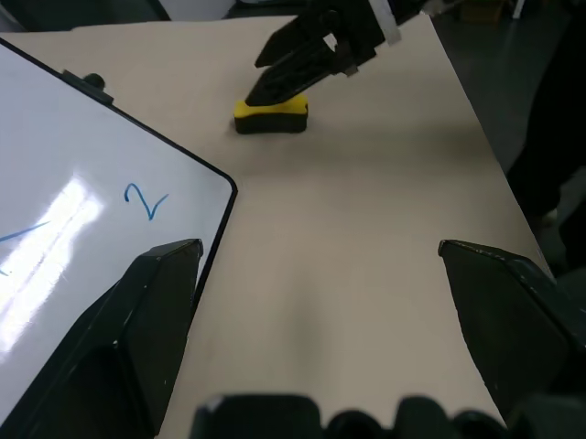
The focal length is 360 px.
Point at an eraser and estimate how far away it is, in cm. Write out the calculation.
Pixel: (287, 116)
Endpoints: (235, 120), (308, 113)
Span in pixels = √((308 − 235)² + (120 − 113)²) = 73 px
Actual span ≈ 6.8 cm
Distance = focal length × actual span ÷ span in pixels = 360 × 6.8 ÷ 73 = 33.5 cm
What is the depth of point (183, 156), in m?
0.270
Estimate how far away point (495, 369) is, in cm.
7.6
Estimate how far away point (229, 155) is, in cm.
33.5
